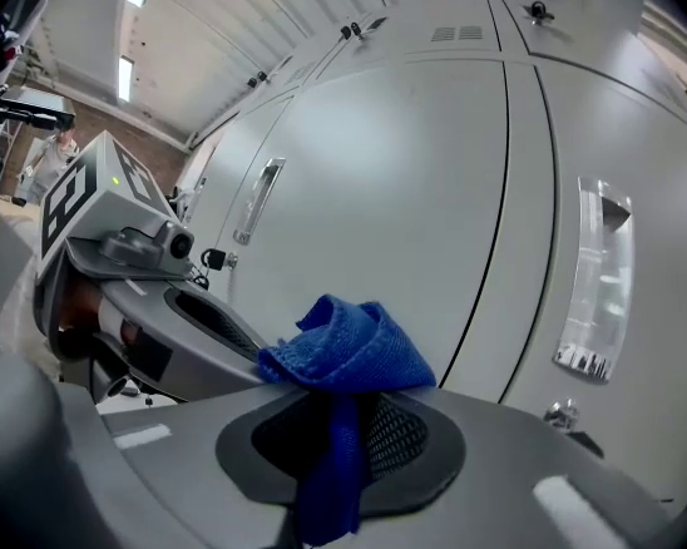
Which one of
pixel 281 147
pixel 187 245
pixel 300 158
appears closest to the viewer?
pixel 187 245

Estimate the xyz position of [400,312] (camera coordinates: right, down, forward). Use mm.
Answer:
(31, 21, 100)

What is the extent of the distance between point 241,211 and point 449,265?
23.4 centimetres

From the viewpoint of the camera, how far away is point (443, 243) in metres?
0.10

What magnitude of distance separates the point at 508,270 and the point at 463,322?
3.5 centimetres

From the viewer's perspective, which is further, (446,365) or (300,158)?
(300,158)

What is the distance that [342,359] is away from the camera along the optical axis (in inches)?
2.88

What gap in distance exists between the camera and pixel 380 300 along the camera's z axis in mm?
107

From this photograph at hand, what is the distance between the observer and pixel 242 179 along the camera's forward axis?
23.7 centimetres

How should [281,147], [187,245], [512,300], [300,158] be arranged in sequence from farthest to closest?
1. [281,147]
2. [300,158]
3. [187,245]
4. [512,300]

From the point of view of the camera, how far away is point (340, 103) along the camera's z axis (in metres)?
0.17

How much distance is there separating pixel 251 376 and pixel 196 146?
5.08 metres

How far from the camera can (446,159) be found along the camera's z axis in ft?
0.34

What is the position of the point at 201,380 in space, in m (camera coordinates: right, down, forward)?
(-0.060, 0.045, 0.063)

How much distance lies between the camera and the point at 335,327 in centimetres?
7.6

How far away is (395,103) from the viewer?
13.3 cm

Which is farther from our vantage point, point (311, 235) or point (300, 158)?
point (300, 158)

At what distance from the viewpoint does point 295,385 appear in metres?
0.08

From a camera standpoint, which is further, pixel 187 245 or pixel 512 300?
pixel 187 245

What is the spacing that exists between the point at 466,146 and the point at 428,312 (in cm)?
11.0

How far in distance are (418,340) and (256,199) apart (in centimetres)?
21.4

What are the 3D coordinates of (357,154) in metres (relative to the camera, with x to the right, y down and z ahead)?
(0.012, -0.098, 0.140)

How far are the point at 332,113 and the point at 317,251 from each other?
0.17m
